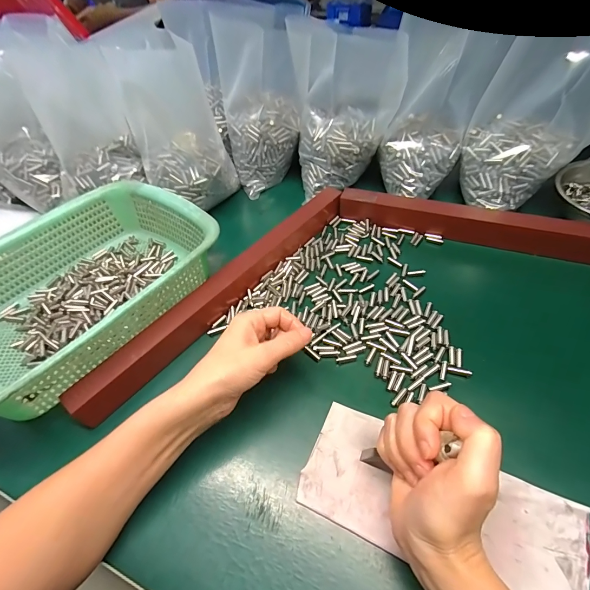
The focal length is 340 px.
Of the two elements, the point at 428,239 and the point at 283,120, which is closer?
the point at 428,239

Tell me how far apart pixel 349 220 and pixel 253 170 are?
17.6cm

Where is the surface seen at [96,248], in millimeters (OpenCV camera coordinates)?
(-276, -65, 468)

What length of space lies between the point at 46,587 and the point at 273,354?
0.210m

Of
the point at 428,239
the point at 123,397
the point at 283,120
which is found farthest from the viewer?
the point at 283,120

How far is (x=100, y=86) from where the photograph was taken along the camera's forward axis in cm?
46.5

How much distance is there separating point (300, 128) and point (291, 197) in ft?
0.350

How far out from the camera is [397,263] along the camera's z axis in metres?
0.418

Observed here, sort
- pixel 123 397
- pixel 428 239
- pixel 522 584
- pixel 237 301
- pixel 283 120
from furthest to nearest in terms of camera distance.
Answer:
pixel 283 120 > pixel 428 239 > pixel 237 301 > pixel 123 397 > pixel 522 584

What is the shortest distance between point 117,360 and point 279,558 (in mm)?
218

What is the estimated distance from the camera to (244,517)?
10.31 inches

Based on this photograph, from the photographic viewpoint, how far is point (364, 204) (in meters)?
0.467

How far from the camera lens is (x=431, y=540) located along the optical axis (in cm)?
18.3

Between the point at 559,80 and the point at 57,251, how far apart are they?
24.38 inches

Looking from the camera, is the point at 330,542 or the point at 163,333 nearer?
the point at 330,542

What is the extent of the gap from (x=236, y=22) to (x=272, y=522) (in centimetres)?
54.0

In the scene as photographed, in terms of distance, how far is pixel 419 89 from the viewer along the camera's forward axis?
0.417 meters

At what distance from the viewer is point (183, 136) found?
1.651 feet

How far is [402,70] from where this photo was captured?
40.1 centimetres

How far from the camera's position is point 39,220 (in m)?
0.417

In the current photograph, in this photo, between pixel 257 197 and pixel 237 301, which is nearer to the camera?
pixel 237 301

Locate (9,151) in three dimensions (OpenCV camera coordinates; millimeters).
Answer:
(-436, -219, 515)

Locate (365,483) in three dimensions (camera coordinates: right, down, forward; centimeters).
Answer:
(5.6, 15.0, 26.9)
